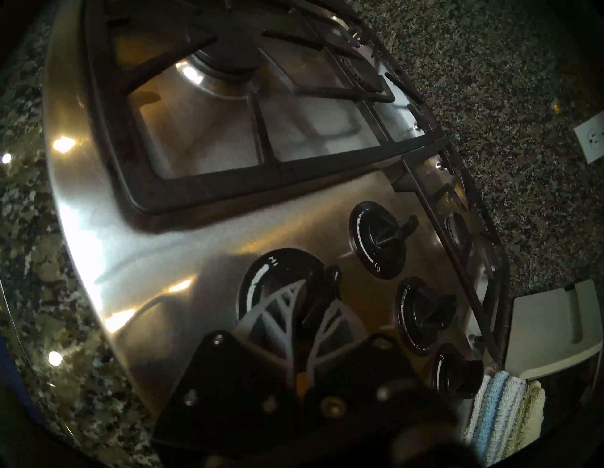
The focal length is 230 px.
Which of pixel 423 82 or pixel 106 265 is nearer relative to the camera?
pixel 106 265

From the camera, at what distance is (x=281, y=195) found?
15.4 centimetres

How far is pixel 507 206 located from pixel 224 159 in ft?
1.699

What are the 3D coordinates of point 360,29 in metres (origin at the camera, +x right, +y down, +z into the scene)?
(0.119, -0.384, 0.378)

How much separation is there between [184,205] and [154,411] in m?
0.088

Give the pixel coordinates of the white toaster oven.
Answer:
(552, 330)

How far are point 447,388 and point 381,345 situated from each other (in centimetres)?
17.1

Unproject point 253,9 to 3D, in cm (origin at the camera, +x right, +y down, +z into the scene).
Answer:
(-4.5, -22.4, 19.5)

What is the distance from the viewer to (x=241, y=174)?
4.52 inches

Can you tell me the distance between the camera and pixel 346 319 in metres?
0.090

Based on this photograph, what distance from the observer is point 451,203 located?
0.327 meters

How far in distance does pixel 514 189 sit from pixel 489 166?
0.212 ft

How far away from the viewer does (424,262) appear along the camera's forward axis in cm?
22.2

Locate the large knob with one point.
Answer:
(281, 284)

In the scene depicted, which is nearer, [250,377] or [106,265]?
[250,377]

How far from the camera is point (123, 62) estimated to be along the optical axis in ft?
0.417

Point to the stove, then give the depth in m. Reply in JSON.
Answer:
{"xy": [156, 228], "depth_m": 0.105}

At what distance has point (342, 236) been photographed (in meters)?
0.171

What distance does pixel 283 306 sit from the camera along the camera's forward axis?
97 mm

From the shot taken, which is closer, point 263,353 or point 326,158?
point 263,353
